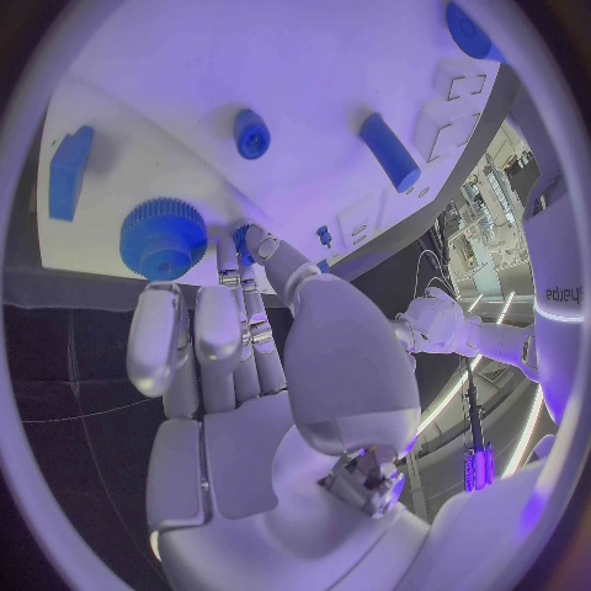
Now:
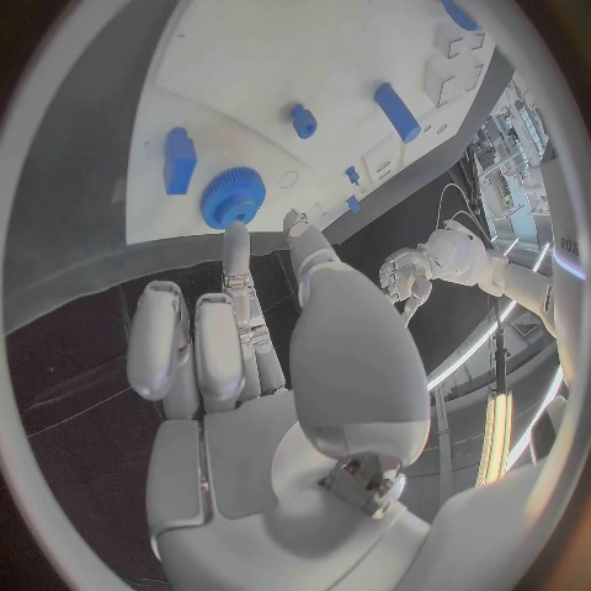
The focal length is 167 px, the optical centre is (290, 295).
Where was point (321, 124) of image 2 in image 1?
[281, 150]
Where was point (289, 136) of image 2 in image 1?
[232, 159]
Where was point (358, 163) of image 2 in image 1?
[332, 222]
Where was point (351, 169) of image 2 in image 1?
[323, 229]
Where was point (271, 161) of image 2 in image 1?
[215, 200]
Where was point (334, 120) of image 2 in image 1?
[302, 150]
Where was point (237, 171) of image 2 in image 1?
[164, 204]
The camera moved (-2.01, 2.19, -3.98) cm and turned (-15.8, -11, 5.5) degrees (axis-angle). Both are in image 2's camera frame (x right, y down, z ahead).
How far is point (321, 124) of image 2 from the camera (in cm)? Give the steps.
In image 1: (281, 150)
Lens distortion: too large to triangulate
Depth by eye ≈ 9.6 cm
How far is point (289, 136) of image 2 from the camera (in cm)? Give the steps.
In image 1: (232, 159)
Lens distortion: too large to triangulate
Depth by eye ≈ 9.5 cm
